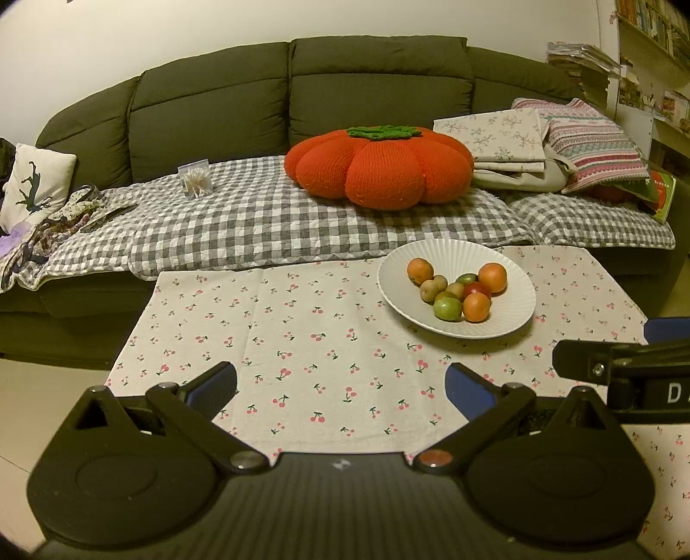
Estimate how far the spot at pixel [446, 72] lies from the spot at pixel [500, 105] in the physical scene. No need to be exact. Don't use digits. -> Twenty-two centimetres
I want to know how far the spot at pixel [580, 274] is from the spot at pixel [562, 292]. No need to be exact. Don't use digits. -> Eight centimetres
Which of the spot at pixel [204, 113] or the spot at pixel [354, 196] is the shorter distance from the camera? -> The spot at pixel [354, 196]
